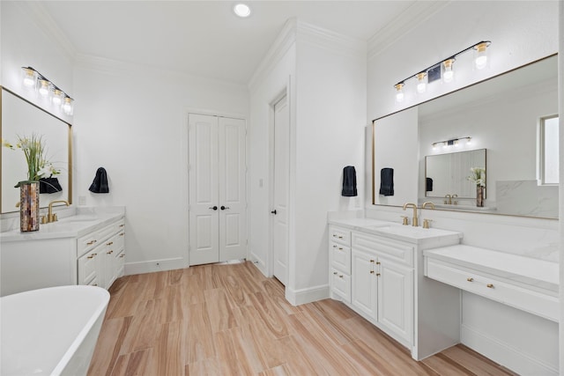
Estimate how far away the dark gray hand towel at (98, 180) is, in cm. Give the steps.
Edges: (100, 166), (100, 193)
Actual span ~ 35.1 cm
Span in pixels = 193 - 166 = 27 px
Focal length ~ 240 px
Depth = focal length * actual span / span in pixels = 240 * 35.1 / 27 = 312.0 cm
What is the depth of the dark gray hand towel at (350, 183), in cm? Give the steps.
Edges: (349, 165), (349, 197)
Actual span ~ 35.8 cm
Span in pixels = 197 - 165 = 32 px
Depth = focal length * actual span / span in pixels = 240 * 35.8 / 32 = 268.5 cm
